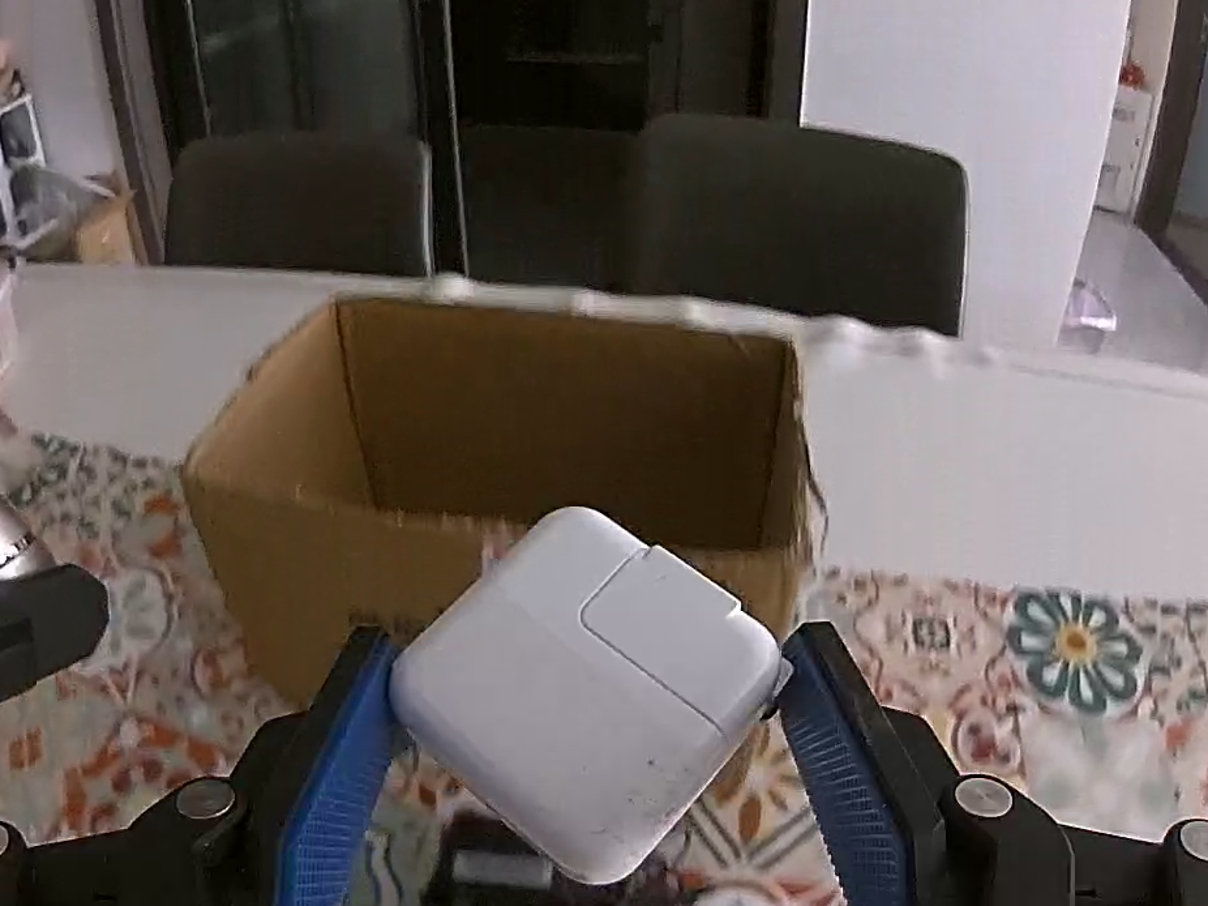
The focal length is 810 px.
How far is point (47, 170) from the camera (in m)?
1.558
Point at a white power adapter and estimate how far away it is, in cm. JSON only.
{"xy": [590, 680], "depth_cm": 10.3}
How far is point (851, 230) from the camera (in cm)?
79.2
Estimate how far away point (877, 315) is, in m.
0.802
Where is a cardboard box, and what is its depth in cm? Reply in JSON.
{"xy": [394, 439], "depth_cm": 43.7}
